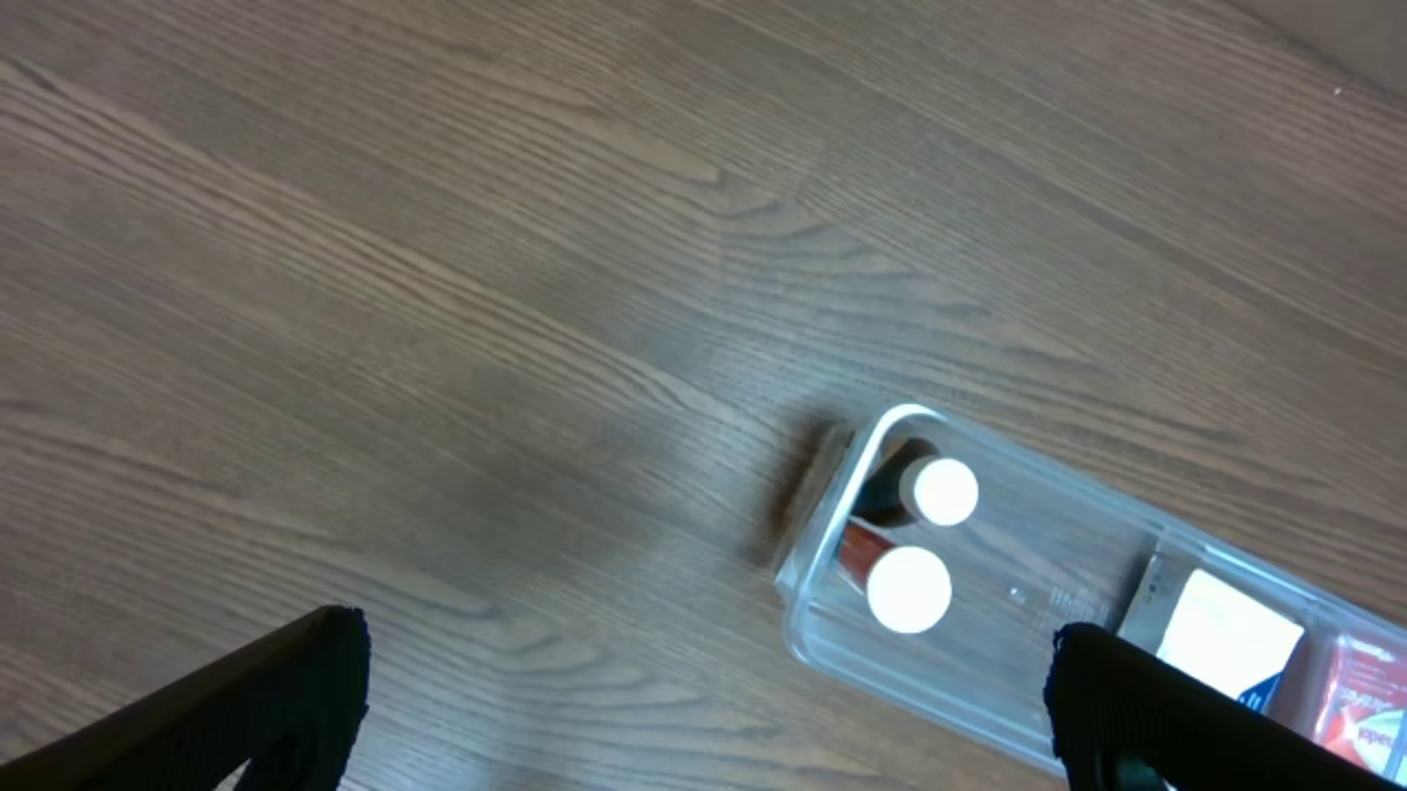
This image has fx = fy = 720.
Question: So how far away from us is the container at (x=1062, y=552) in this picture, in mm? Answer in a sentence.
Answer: In camera coordinates, the container at (x=1062, y=552) has a depth of 440 mm.

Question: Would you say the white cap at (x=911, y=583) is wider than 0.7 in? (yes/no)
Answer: yes

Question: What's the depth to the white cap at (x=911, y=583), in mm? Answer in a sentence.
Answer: The distance between the lens and the white cap at (x=911, y=583) is 283 mm.

